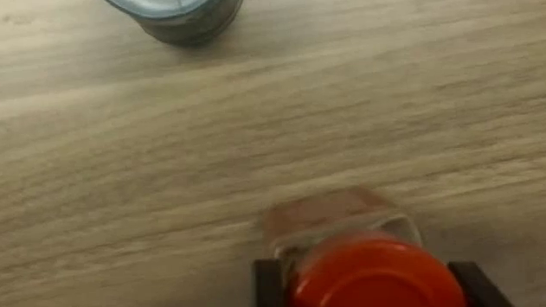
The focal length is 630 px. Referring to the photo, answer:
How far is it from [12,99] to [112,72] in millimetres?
41

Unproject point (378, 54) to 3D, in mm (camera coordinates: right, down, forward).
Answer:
(41, -38, 252)

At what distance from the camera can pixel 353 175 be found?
0.838ft

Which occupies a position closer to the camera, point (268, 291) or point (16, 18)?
point (268, 291)

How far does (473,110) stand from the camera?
25.5cm

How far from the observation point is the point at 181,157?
9.97 inches

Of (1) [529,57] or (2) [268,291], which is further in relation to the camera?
(1) [529,57]

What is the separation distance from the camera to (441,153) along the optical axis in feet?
0.84

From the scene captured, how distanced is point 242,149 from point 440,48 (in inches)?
3.37

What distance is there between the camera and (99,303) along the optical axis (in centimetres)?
25.6

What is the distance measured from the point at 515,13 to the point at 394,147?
0.223ft

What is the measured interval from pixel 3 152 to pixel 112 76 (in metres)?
0.05

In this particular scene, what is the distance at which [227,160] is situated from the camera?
0.25 m

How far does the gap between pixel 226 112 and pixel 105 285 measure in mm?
87

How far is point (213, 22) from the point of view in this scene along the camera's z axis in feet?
0.72

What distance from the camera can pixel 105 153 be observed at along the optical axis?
0.828 feet

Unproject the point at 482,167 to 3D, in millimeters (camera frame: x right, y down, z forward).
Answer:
(83, 6, 256)

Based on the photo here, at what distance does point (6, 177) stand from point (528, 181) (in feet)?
0.69

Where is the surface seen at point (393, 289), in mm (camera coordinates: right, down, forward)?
(28, 32, 146)

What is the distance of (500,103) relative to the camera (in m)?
0.26
